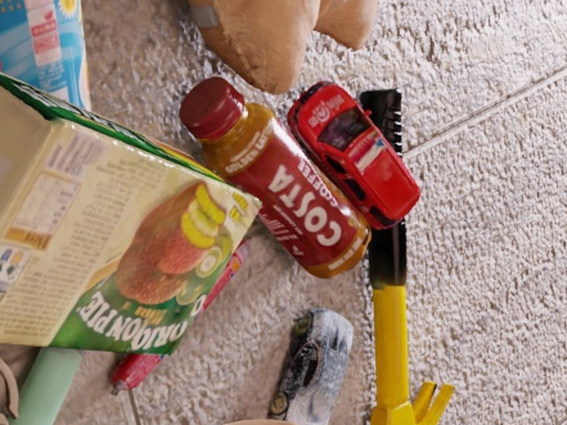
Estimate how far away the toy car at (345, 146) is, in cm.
85.5
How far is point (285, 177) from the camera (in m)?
0.782
